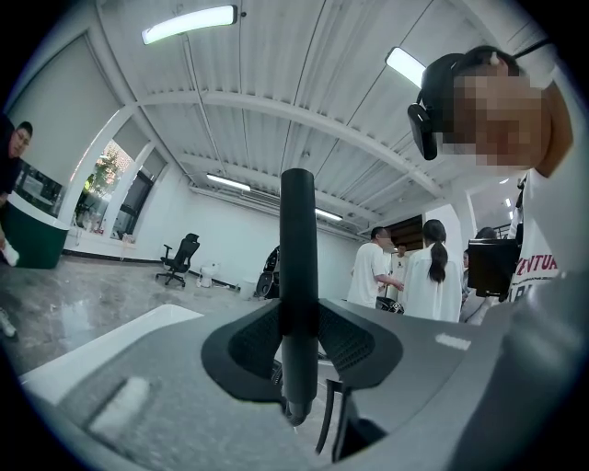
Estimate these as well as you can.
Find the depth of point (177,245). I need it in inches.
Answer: Approx. 137.6 inches
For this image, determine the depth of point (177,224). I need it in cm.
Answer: Approx. 354.5 centimeters
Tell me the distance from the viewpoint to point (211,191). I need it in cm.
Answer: Approx. 378.2 centimeters
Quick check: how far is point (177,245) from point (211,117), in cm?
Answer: Approx. 369.7 centimeters
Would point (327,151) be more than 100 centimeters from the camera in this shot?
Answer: Yes
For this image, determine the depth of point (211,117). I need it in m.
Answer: Approx. 1.673 meters
